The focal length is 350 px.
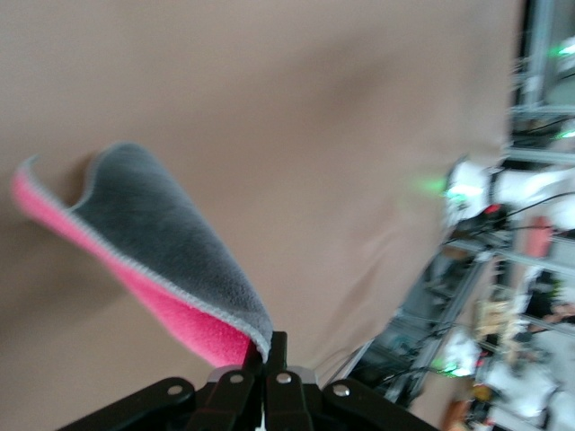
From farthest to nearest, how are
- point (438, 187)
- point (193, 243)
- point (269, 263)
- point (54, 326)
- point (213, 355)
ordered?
point (438, 187) → point (269, 263) → point (54, 326) → point (193, 243) → point (213, 355)

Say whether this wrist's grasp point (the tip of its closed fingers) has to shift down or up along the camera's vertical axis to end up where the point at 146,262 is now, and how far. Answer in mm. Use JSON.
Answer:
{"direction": "up", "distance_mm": 27}

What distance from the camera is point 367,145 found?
767mm

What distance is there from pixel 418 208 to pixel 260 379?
1.007 metres

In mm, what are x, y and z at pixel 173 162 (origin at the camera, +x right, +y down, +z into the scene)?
(-149, -73, 444)

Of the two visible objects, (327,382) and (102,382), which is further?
(327,382)

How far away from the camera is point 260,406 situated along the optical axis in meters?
0.128

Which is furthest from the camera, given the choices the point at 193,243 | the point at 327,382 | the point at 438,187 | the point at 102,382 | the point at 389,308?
the point at 438,187

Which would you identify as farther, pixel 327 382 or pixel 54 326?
pixel 327 382

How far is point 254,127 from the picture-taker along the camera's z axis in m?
0.527

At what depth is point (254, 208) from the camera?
1.844ft

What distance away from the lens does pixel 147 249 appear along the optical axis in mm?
304

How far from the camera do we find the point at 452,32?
3.197ft

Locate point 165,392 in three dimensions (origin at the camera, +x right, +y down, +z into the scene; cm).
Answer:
(-3.8, 5.4, 10.7)

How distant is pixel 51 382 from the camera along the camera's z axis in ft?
1.277

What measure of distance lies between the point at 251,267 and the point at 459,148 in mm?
959

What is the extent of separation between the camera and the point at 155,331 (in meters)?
0.474

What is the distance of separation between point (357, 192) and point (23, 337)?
2.041 ft

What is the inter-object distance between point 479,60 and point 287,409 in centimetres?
139.1

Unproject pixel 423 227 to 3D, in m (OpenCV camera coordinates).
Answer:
(0.424, 0.026, 1.105)

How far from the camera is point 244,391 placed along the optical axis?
0.111 meters

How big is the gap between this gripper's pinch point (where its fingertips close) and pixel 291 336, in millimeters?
569

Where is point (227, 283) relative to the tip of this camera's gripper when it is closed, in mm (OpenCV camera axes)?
(-27, -24, 46)

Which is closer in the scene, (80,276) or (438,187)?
(80,276)

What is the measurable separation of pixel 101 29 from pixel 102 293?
29.1cm

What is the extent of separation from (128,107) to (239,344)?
12.47 inches

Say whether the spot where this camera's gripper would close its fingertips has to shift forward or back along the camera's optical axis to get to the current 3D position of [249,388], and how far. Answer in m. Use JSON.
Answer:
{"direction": "back", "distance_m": 0.051}
